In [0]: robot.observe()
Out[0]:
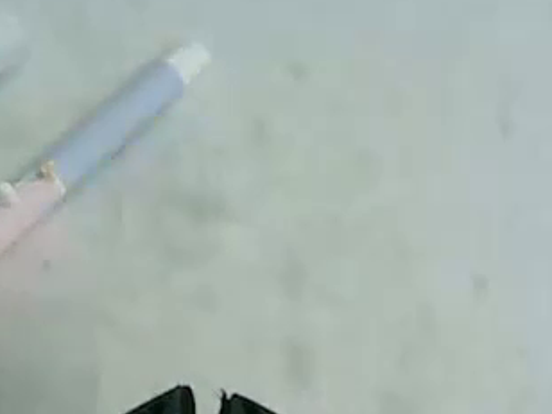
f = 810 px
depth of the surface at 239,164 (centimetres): 26.9
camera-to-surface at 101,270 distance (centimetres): 24.4
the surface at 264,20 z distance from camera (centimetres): 29.9
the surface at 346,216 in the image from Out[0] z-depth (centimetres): 26.3
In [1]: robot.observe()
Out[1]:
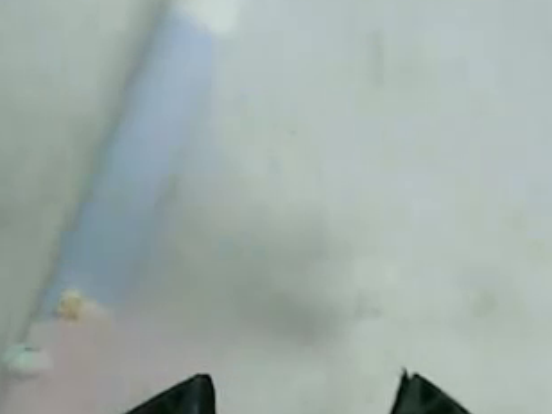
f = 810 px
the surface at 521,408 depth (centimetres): 14.7
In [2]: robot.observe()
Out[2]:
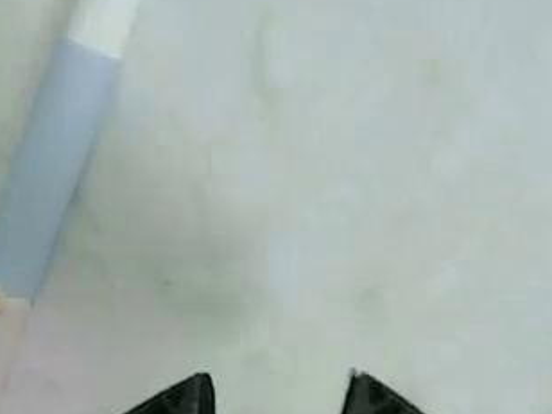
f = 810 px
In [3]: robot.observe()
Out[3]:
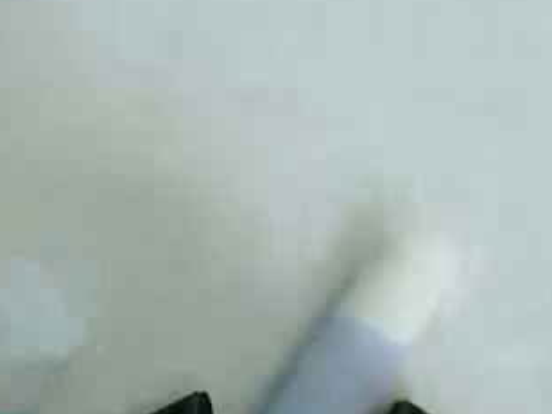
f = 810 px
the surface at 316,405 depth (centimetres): 12.3
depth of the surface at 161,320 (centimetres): 12.6
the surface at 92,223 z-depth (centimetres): 12.4
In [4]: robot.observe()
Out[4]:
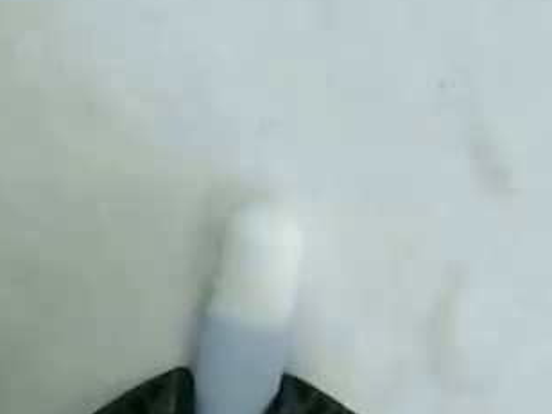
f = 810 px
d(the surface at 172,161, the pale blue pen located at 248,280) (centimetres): 2.1
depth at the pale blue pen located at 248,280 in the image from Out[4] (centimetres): 12.5
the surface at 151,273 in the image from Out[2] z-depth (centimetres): 16.4
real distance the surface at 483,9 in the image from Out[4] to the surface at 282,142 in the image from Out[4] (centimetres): 3.4
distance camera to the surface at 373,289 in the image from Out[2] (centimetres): 16.1
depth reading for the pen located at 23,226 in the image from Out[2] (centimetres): 16.0
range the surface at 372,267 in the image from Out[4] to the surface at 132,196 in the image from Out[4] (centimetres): 3.9
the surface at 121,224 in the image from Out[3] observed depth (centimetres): 12.4
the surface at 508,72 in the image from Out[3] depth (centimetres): 11.6
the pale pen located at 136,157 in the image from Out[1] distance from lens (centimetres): 14.7
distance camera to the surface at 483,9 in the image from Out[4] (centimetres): 11.8
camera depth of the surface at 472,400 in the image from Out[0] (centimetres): 23.7
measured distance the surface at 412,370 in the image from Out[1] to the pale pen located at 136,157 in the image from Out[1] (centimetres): 6.4
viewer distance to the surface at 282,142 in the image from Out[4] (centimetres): 12.3
